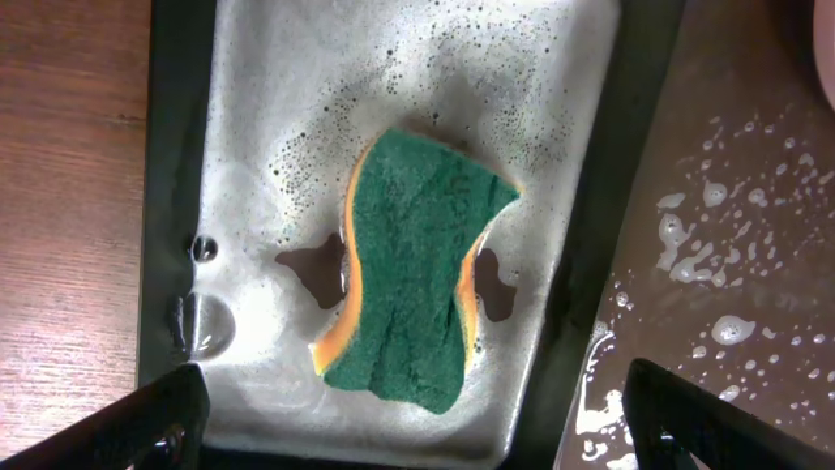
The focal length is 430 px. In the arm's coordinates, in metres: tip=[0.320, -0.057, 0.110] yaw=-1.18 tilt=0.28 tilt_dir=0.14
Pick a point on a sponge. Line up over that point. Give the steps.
Sponge: pixel (411, 266)
Going straight down, the gripper lands at: (401, 283)
Error right in the image ≈ 0.004 m
Error up in the image ≈ 0.006 m
Image right, in the arm's axes = (cos(yaw), sin(yaw)) = (cos(-1.18), sin(-1.18)) = (0.381, -0.925)
Image up, in the arm's axes = (-sin(yaw), cos(yaw)) = (0.925, 0.381)
Move = error right * image right + error up * image up = 0.004 * (0.381, -0.925) + 0.006 * (0.925, 0.381) = (0.007, -0.001) m
Target = tip + move = (0.320, -0.057) + (0.007, -0.001) = (0.327, -0.058) m
Distance to move = sqrt(0.007^2 + (-0.001)^2) = 0.007 m
Lined up already (within 0.02 m)? 0.007 < 0.02, so yes
